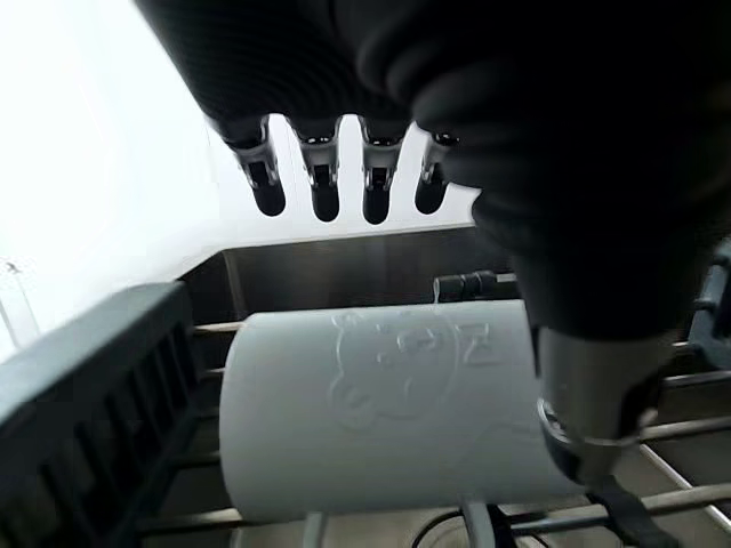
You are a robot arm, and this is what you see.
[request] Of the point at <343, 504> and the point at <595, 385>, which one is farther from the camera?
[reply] The point at <343, 504>.
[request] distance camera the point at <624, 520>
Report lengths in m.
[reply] About 0.116 metres.
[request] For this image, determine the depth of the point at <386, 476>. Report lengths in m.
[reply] 0.107 metres or so.
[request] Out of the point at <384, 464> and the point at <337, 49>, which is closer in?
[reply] I'd say the point at <337, 49>.
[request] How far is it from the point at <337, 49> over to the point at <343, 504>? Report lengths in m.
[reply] About 0.118 metres.
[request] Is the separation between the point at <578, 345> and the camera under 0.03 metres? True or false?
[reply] false
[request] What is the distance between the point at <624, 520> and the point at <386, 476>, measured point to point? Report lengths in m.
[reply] I get 0.082 metres.
